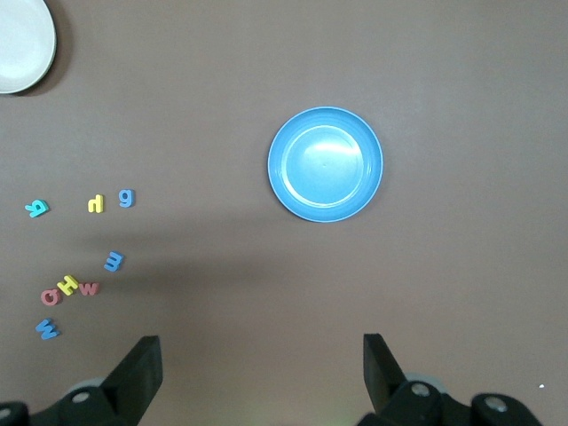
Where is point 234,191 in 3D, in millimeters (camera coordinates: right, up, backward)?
(-93, 42, -626)

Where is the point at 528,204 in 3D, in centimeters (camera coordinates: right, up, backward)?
(43.4, 1.8, -60.9)

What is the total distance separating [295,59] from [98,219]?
0.466 metres

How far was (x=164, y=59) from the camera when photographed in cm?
59.8

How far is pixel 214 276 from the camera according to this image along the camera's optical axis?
0.650 meters

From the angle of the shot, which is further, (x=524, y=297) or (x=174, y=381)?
(x=174, y=381)

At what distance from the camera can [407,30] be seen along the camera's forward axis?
22.71 inches

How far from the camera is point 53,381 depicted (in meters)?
0.694

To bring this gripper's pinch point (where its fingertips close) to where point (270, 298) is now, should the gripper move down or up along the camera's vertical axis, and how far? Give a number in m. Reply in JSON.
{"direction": "down", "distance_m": 0.100}

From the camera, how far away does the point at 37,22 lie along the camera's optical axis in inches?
23.28

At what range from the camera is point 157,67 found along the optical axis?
600 millimetres

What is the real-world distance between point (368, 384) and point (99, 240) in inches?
25.05

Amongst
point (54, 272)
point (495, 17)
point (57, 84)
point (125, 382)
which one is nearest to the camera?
point (125, 382)

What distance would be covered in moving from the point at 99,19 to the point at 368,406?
2.864 feet

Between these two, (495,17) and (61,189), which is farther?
(61,189)

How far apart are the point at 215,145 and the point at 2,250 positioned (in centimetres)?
46.6

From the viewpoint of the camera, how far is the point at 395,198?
61.7 centimetres

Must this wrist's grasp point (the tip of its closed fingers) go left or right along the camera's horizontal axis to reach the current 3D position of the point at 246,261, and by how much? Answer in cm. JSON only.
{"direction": "left", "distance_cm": 6.3}

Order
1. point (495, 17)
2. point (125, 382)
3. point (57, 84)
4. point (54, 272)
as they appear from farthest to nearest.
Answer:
point (54, 272) > point (57, 84) > point (495, 17) > point (125, 382)

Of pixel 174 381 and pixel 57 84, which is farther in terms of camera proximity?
pixel 174 381

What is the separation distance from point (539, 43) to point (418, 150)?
26.0 cm

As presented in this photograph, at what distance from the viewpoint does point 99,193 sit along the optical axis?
635mm

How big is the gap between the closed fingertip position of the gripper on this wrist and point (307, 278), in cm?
48.6

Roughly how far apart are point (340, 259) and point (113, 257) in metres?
0.426

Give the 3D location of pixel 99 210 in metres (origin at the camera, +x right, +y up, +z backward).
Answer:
(-0.345, 0.007, -0.634)

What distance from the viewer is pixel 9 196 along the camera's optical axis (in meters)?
0.642

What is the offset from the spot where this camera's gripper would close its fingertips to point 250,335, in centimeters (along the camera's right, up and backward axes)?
(-5.7, -17.4, -50.0)
